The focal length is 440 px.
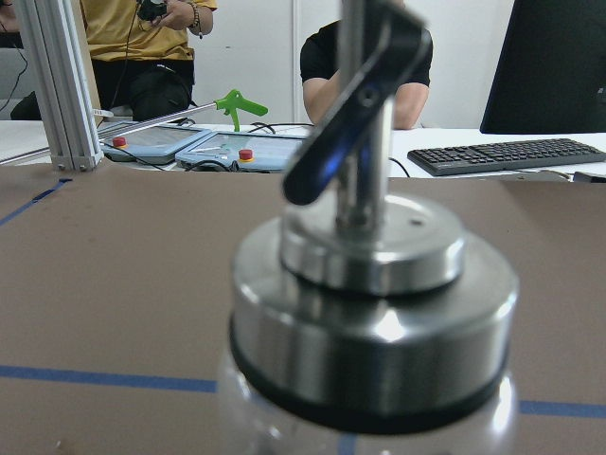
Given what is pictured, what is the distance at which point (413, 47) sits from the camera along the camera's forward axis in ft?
0.438

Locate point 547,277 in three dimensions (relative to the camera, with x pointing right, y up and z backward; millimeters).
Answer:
(225, -47, -404)

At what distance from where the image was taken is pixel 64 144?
2.038 feet

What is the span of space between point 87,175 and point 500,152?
0.851 meters

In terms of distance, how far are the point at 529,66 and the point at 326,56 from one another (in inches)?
29.26

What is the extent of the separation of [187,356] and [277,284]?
18.5cm

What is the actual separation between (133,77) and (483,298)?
1.682m

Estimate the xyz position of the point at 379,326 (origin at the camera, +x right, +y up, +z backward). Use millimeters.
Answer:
(24, -32, -139)

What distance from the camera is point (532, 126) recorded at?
2.320 feet

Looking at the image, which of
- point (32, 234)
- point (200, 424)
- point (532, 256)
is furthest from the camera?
point (32, 234)

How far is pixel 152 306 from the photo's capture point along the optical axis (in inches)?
14.34

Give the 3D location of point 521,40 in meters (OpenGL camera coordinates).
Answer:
(0.313, 0.267, -0.629)

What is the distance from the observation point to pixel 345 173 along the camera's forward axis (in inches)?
6.13

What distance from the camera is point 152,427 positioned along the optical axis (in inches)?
10.27

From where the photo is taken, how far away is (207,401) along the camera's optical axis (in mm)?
277

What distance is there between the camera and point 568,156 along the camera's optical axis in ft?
3.184

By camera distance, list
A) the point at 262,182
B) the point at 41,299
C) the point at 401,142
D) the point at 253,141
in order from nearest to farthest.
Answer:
1. the point at 41,299
2. the point at 262,182
3. the point at 253,141
4. the point at 401,142

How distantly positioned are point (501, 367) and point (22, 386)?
11.51 inches

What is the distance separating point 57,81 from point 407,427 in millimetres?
623

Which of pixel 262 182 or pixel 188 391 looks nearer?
pixel 188 391

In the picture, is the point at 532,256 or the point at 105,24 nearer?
the point at 532,256

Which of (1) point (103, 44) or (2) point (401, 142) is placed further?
(1) point (103, 44)

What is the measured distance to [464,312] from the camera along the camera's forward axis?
0.153 m
